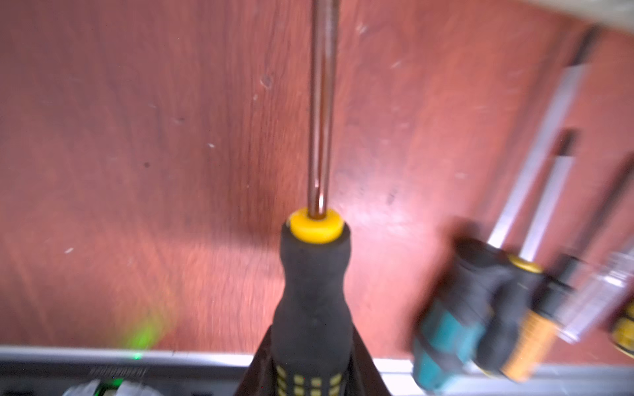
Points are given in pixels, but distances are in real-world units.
Question: Tell me how far it is between the spot at (485, 175) and the spot at (561, 161). Tell me briefly.
Answer: That's roughly 4.3 centimeters.

Question: How far back from the lens is the spot at (561, 161)? Tell me briefly.
Answer: Looks like 12.3 centimeters.

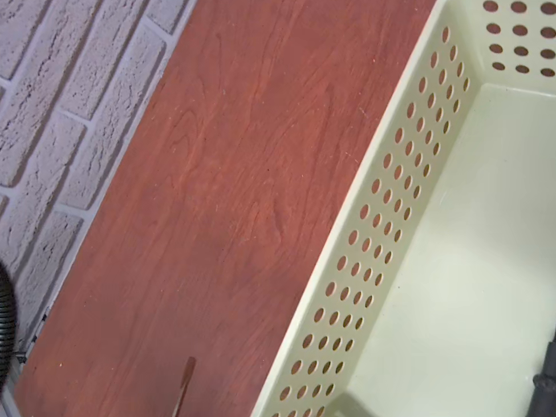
Question: Tell me how far it is between the spot at (202, 256) and the bin near (386, 209). Tell me briefly.
Answer: That's roughly 21.6 centimeters.

Question: How far back from the lens is the bin near (386, 209)? Tell me briefly.
Answer: Looks like 22.3 centimeters.

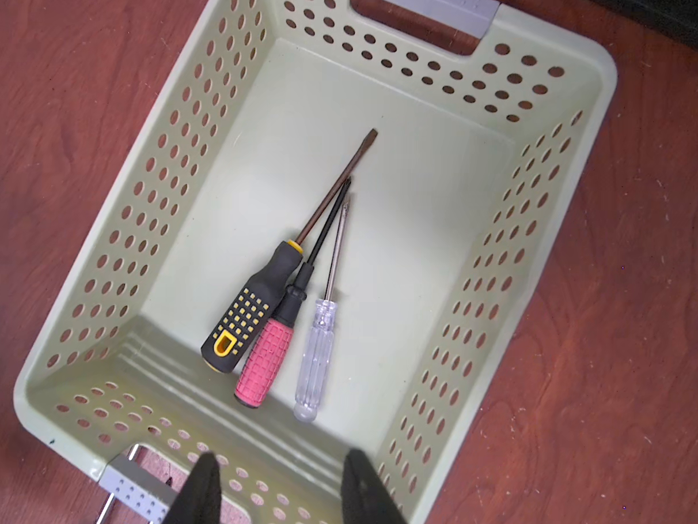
Question: Tell me how far it is between the pink screwdriver near (268, 358) and the dotted screwdriver near (247, 315). Tell me briefly.
Answer: That's roughly 3.0 centimeters.

Question: How far back from the lens is the spot at (617, 410)? Tell me briefly.
Answer: Looks like 27.8 centimeters.

